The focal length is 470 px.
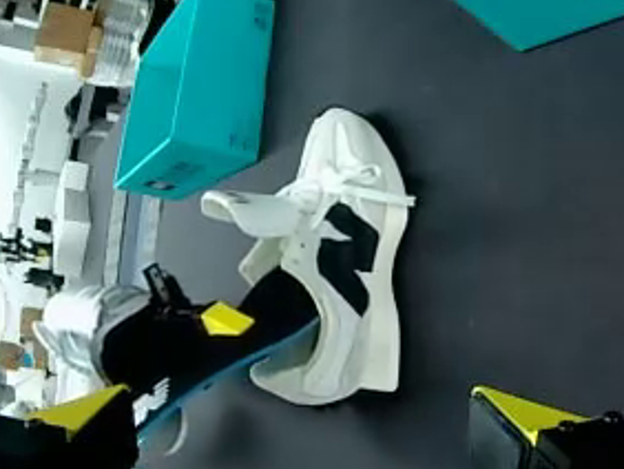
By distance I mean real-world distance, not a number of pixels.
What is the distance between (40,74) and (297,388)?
5.156 m

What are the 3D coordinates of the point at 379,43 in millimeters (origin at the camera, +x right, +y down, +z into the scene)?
(77, -215, 489)

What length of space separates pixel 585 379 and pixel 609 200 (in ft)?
0.398

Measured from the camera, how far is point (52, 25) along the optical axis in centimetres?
237.3

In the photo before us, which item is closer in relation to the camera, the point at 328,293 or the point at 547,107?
the point at 547,107

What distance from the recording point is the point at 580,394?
0.860ft

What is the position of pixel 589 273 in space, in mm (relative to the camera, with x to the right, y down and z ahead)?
(187, 27, 273)

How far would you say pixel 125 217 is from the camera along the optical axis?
143.7cm

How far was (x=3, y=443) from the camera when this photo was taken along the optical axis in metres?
0.062

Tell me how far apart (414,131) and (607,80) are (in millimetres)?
195

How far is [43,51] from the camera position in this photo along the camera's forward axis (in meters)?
2.424

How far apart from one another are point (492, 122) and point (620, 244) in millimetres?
150

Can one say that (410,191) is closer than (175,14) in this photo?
Yes

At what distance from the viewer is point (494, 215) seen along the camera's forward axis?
346mm

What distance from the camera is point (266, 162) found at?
660 mm

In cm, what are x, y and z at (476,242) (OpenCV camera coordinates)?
(13.2, 0.6, 35.6)

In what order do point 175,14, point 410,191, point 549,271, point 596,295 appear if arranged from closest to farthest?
point 596,295, point 549,271, point 410,191, point 175,14

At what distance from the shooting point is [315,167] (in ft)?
1.435

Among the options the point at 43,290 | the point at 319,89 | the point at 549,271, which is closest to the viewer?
the point at 549,271

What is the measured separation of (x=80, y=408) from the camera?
8.6cm

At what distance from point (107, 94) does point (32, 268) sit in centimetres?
160.4

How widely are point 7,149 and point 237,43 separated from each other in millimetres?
4487

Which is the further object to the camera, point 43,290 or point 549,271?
point 43,290
